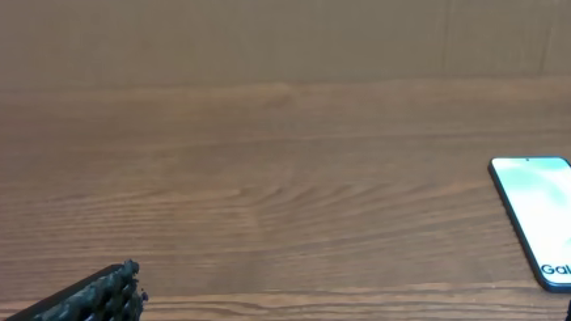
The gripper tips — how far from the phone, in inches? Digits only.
12
